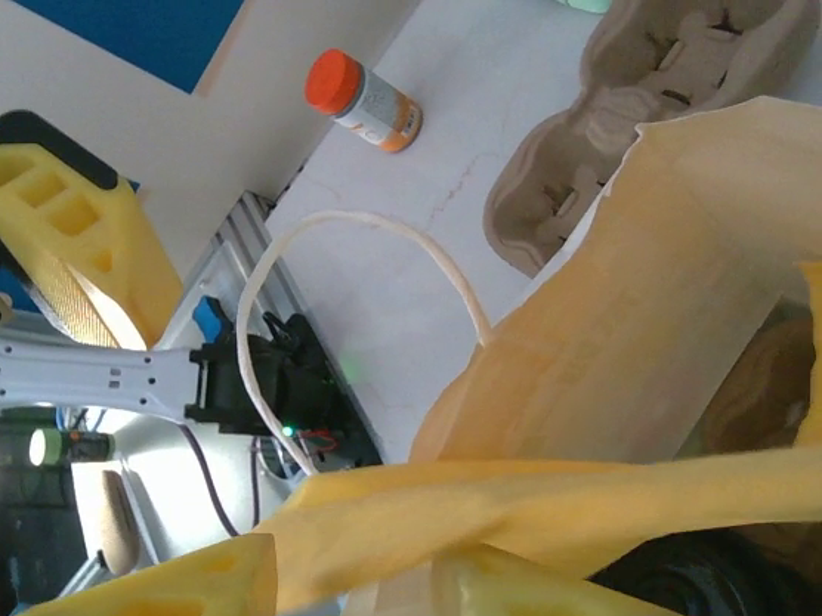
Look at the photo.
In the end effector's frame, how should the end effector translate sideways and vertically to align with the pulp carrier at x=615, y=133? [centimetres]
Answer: It's 15.8 centimetres right and 3.5 centimetres up.
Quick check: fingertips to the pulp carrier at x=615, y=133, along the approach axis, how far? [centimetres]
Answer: About 30.4 centimetres along the axis.
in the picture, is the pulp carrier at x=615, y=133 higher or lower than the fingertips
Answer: The pulp carrier at x=615, y=133 is higher in the picture.
